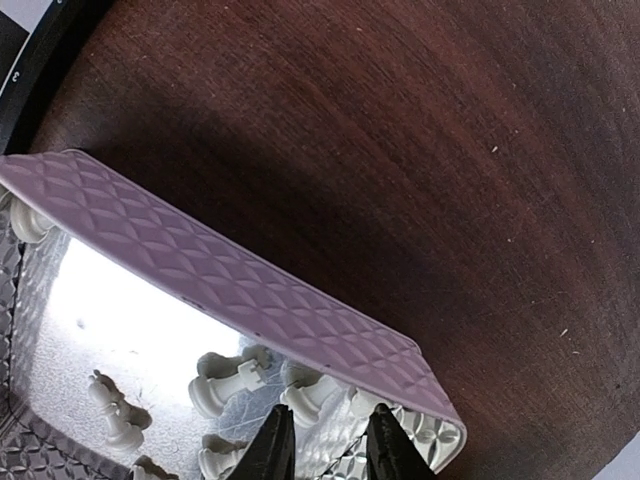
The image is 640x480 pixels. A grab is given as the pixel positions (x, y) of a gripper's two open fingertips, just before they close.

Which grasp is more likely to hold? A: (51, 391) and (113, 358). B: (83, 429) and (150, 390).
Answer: B

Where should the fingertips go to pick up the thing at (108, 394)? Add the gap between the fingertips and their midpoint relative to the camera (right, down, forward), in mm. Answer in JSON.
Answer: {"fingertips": [[92, 422], [136, 401]], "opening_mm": 36, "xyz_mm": [-97, 80, 120]}

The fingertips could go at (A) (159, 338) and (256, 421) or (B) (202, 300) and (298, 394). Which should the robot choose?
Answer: A

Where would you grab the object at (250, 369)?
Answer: [[201, 342], [238, 415]]

